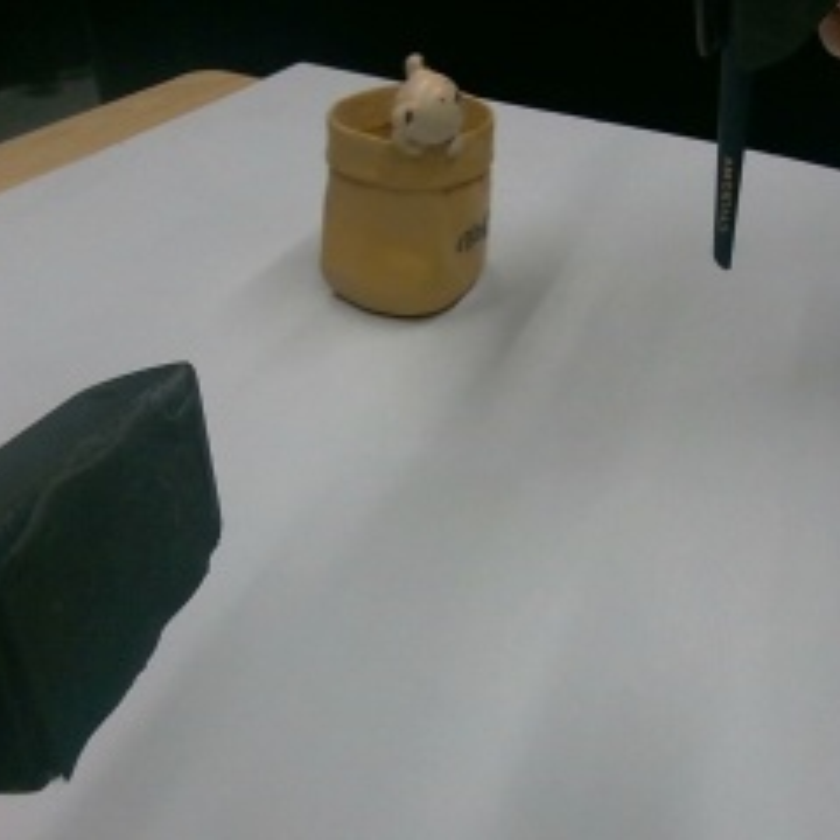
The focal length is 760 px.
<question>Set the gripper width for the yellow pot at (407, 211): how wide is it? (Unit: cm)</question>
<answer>7.0</answer>
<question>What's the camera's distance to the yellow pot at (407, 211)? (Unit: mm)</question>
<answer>313</answer>
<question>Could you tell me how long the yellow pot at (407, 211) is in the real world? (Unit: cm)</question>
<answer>10.4</answer>
